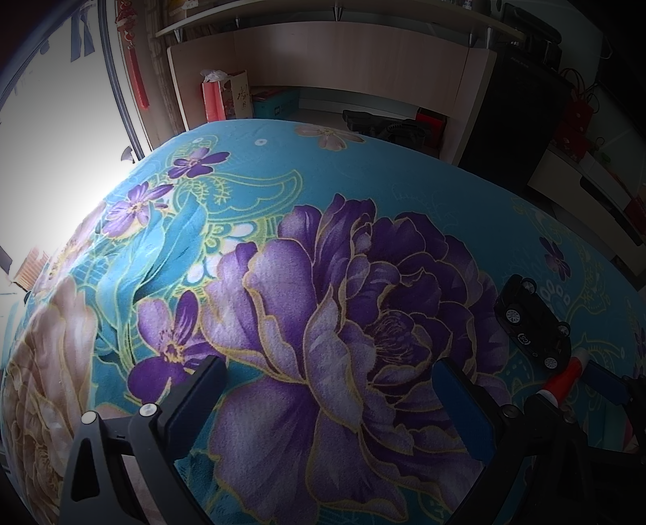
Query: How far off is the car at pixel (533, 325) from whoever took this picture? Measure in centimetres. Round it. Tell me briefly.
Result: From where the picture was taken, the car at pixel (533, 325) is about 11 centimetres away.
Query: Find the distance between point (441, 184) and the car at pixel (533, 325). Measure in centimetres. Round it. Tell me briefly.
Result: Measured in 3D, the distance from point (441, 184) to the car at pixel (533, 325) is 15 centimetres.
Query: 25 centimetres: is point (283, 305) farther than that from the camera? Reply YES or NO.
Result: NO.
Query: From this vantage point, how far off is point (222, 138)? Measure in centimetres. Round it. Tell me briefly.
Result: The camera is separated from point (222, 138) by 23 centimetres.
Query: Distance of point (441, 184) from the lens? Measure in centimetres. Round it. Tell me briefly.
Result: From the viewpoint of this photo, point (441, 184) is 20 centimetres away.
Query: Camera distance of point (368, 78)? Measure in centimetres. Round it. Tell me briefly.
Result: The camera sees point (368, 78) at a depth of 86 centimetres.
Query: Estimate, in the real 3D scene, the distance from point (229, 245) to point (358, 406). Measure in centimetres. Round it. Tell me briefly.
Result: The straight-line distance between point (229, 245) and point (358, 406) is 12 centimetres.
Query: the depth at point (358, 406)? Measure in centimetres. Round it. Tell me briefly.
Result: Along the camera's viewing axis, point (358, 406) is 11 centimetres out.
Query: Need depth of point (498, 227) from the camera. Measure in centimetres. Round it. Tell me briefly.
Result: The distance from the camera to point (498, 227) is 17 centimetres.
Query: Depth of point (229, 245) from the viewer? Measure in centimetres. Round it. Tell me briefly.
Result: Along the camera's viewing axis, point (229, 245) is 15 centimetres out.
